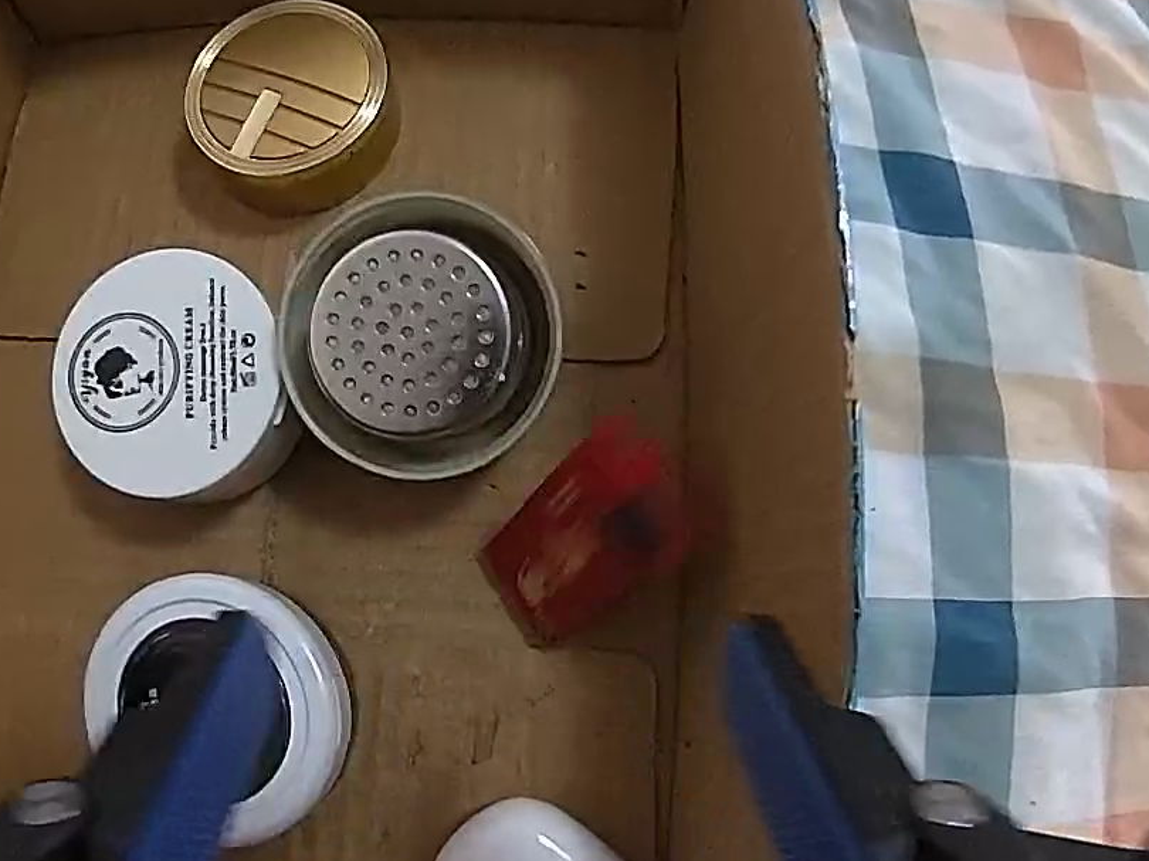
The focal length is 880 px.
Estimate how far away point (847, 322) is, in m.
0.14
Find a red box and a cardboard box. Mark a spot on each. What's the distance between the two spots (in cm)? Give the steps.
Red box: at (599, 531), depth ≈ 22.9 cm
Cardboard box: at (790, 234), depth ≈ 17.0 cm
Offset across the image ≈ 7.6 cm
Depth offset = 22.9 − 17.0 = 5.9 cm
Straight-line distance = √(offset across the image² + depth offset²) = √(7.6² + 5.9²) = 9.6 cm
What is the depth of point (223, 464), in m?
0.22
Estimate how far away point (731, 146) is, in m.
0.21
